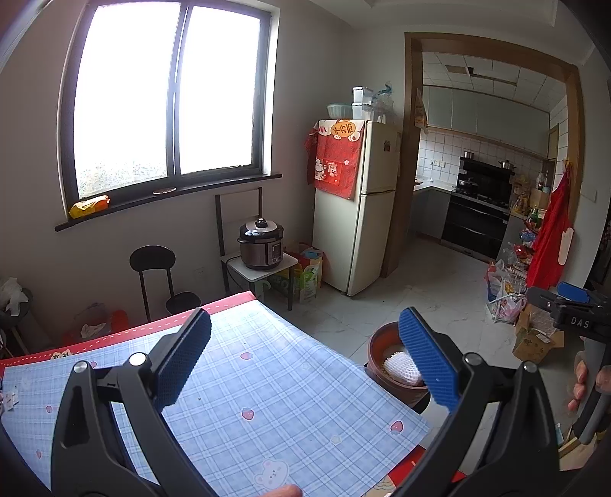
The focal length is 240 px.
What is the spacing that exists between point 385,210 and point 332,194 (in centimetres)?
45.0

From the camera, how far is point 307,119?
5.571 ft

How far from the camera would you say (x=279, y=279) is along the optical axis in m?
1.759

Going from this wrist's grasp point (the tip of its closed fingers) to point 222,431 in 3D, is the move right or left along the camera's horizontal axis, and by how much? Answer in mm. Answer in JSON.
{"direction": "left", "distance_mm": 159}

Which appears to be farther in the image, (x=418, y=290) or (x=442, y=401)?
(x=418, y=290)

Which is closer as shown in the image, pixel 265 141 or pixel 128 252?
pixel 128 252

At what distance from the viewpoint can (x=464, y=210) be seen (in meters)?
2.579

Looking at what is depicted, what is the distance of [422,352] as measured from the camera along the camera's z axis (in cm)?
8.7

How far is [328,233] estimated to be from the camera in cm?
184.9

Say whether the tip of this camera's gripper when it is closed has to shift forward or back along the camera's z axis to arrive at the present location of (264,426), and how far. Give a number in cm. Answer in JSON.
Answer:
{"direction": "forward", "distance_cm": 21.3}

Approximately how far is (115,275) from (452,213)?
11.723 feet

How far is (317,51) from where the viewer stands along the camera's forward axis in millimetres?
1503

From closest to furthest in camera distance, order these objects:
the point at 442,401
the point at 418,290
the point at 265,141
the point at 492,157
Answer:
1. the point at 442,401
2. the point at 265,141
3. the point at 418,290
4. the point at 492,157

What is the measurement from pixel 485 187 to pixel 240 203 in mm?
3181

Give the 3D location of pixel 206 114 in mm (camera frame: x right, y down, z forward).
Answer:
(-656, -856, 1277)

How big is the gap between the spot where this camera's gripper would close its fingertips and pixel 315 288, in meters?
1.725

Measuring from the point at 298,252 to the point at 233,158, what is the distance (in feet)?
3.046

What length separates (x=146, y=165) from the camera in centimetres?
111.3

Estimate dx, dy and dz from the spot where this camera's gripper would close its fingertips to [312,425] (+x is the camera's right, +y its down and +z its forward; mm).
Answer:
(12, 309, 221)

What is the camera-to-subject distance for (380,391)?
0.386 m

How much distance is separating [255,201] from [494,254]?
301.3 centimetres

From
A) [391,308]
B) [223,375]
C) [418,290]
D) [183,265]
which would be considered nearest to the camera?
[223,375]

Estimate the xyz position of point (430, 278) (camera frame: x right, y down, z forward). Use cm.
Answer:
(128.6, 34.4, 217.7)

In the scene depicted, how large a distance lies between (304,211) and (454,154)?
2667 millimetres

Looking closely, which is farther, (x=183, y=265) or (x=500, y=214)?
(x=500, y=214)

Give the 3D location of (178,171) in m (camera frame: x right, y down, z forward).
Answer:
(-0.794, -0.458, 1.260)

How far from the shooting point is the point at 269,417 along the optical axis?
0.365m
